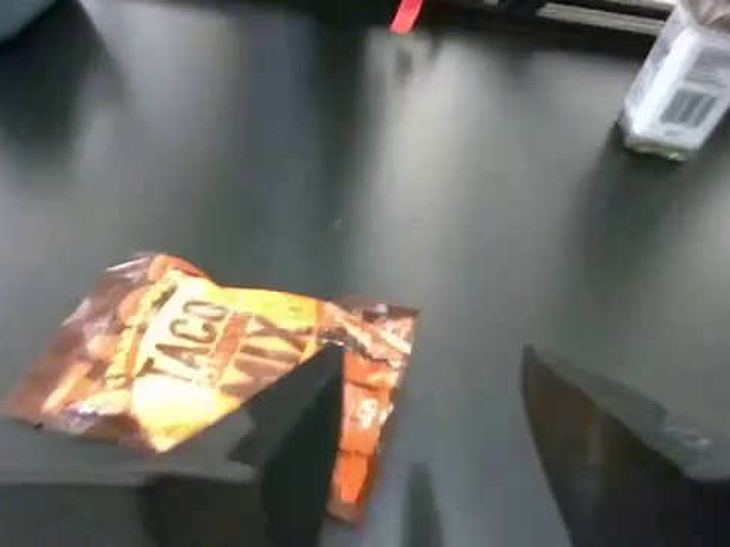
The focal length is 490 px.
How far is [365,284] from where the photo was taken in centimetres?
21.0

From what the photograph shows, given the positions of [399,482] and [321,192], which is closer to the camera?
[399,482]

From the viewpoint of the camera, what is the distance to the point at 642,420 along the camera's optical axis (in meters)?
0.07

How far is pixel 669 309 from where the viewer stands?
8.47 inches

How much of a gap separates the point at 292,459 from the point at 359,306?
5.20 inches

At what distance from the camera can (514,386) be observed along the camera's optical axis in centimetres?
18.5

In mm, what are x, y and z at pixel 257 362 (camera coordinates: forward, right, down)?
(169, -36, 30)

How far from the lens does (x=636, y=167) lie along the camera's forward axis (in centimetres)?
27.9

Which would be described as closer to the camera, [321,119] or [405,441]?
[405,441]

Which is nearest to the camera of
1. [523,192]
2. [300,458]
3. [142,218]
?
[300,458]

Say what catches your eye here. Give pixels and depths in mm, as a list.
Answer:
- packet (212, 363): 167 mm

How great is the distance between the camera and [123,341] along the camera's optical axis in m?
0.17

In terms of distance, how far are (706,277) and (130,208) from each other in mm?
273

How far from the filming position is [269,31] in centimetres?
33.6

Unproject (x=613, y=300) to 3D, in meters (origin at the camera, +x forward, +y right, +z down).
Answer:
(0.216, 0.112, 0.012)

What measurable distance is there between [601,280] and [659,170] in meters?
0.11

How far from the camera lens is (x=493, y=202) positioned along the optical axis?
0.25 meters

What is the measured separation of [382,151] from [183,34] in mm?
165
